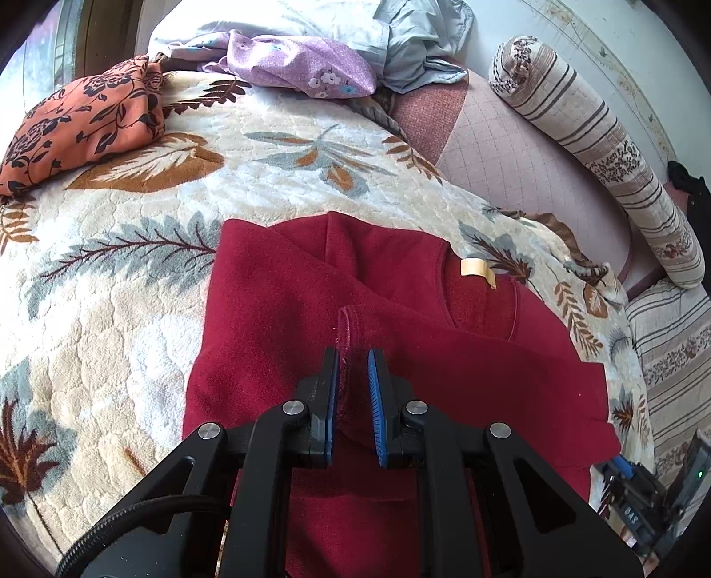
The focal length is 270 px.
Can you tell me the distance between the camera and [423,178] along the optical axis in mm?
350

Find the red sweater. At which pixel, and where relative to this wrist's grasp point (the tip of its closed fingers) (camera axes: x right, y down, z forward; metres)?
[284,311], offset (-0.034, -0.024, 0.007)

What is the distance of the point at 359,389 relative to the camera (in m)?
0.132

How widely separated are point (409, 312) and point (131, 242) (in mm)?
202

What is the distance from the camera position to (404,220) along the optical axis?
0.860ft

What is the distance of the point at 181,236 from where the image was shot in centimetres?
16.3

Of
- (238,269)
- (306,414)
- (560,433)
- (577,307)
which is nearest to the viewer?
(306,414)

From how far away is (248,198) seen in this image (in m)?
0.204

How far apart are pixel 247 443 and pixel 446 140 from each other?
0.472 meters

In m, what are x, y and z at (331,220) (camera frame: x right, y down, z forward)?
(-0.014, -0.049, 0.186)

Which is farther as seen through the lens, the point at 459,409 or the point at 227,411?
the point at 459,409

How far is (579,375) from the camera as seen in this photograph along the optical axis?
206 millimetres

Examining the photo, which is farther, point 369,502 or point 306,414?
point 369,502

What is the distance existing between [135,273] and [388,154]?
33.9cm

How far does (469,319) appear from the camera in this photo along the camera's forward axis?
0.216 meters

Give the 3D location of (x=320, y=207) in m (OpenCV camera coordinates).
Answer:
(-0.027, -0.071, 0.226)

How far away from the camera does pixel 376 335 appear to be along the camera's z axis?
0.516 feet

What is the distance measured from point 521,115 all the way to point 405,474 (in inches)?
21.91
